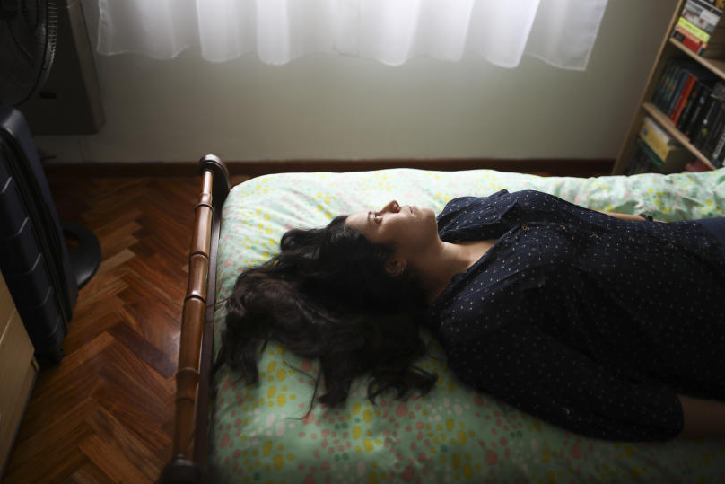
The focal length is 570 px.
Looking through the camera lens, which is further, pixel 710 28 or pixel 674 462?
pixel 710 28

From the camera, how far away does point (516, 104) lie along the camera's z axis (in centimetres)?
252

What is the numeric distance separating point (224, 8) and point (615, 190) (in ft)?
4.74

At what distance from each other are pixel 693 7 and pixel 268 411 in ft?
6.89

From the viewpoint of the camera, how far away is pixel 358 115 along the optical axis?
8.05 feet

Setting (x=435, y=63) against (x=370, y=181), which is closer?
(x=370, y=181)

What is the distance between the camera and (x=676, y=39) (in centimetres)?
219

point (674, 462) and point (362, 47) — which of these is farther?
point (362, 47)

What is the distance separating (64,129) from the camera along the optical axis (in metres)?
2.18

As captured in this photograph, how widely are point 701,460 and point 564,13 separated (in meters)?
1.67

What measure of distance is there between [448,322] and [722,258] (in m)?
0.69

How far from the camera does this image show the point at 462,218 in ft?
4.79

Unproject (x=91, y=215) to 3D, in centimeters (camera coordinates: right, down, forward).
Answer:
(-106, -10, 223)

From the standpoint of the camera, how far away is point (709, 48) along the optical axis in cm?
204

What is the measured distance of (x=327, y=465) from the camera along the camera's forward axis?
0.99 metres

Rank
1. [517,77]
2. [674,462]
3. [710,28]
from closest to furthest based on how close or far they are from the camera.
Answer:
[674,462]
[710,28]
[517,77]

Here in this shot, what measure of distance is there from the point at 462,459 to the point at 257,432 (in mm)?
374

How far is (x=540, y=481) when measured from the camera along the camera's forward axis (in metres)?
1.03

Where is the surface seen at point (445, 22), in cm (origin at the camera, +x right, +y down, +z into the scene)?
(31, -82, 214)

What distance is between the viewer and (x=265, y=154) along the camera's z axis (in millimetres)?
2517

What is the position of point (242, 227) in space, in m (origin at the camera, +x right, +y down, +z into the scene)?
(-0.31, -0.04, 1.48)

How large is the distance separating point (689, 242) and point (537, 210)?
37cm

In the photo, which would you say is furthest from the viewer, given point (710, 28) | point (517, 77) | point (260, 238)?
point (517, 77)
